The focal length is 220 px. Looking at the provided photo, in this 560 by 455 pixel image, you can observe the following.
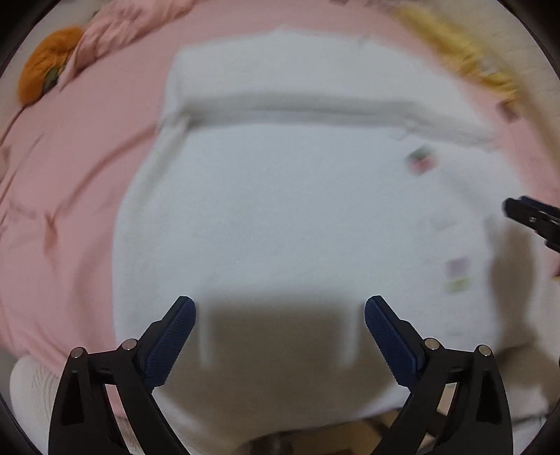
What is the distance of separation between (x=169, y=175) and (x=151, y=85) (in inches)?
7.68

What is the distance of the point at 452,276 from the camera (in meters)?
0.129

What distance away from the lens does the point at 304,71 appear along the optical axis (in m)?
0.187

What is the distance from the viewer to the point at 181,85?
0.587ft

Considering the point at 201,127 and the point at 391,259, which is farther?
the point at 201,127

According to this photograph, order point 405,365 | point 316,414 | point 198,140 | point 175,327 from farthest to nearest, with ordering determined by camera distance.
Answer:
point 198,140 → point 316,414 → point 175,327 → point 405,365

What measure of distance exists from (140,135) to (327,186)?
0.194 metres

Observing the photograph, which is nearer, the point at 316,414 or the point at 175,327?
the point at 175,327

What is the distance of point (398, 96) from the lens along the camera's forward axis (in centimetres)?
18.3

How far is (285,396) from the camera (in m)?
0.118

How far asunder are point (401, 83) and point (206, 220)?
285 mm

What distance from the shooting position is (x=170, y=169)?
0.149m

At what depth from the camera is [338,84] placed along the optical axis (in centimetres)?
18.2

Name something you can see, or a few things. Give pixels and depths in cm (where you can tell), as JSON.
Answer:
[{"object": "pink bedsheet", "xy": [77, 182]}, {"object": "white knit cardigan", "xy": [280, 195], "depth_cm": 14.7}]

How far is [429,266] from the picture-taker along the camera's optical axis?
13.3 centimetres

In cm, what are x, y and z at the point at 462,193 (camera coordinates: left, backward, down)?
(-17.8, -15.0, -4.3)

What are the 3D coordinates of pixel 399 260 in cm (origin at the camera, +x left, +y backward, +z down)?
(-8.5, -13.5, 1.6)

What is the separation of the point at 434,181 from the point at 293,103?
0.148m
